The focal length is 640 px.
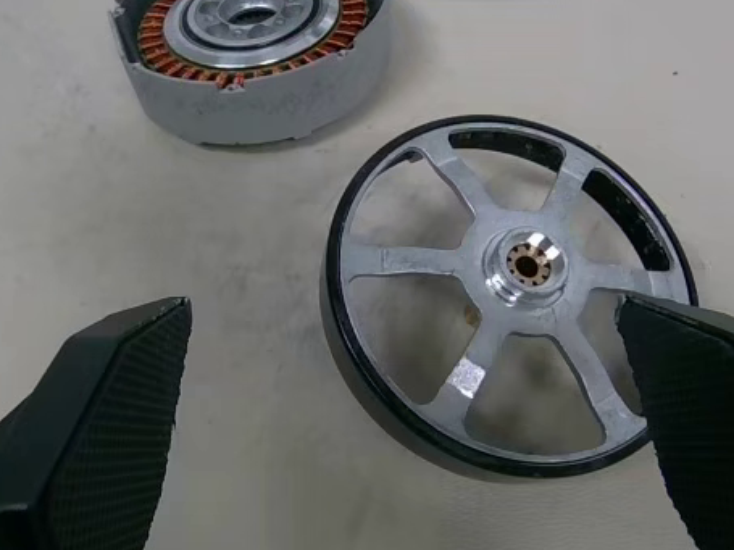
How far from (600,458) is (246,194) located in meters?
0.116

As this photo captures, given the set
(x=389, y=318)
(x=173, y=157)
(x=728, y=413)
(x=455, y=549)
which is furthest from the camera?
(x=173, y=157)

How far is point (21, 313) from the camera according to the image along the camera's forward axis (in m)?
0.166

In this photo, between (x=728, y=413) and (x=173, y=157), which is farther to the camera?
(x=173, y=157)

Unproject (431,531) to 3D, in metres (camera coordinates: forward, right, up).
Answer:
(0.134, 0.013, -0.053)

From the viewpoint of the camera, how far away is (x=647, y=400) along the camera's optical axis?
0.097m

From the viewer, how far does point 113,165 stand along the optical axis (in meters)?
0.196

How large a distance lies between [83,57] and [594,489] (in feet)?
0.712

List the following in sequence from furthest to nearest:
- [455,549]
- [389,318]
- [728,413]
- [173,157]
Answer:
1. [173,157]
2. [389,318]
3. [455,549]
4. [728,413]

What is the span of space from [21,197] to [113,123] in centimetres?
3.9

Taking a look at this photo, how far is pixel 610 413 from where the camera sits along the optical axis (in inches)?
5.24

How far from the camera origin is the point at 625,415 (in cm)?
13.4

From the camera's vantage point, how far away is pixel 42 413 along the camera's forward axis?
2.52 inches

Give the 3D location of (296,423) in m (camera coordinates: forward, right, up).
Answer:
(0.147, -0.016, -0.034)

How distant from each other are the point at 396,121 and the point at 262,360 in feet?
0.290

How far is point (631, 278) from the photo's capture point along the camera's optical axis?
149mm

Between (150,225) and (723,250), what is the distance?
0.155 m

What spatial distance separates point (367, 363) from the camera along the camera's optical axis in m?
0.129

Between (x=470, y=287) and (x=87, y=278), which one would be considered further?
(x=87, y=278)

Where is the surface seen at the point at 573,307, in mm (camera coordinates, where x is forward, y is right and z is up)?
(139, 44, -7)

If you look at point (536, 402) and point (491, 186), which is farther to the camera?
point (491, 186)

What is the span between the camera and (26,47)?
0.232 m

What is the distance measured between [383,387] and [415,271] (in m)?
0.026
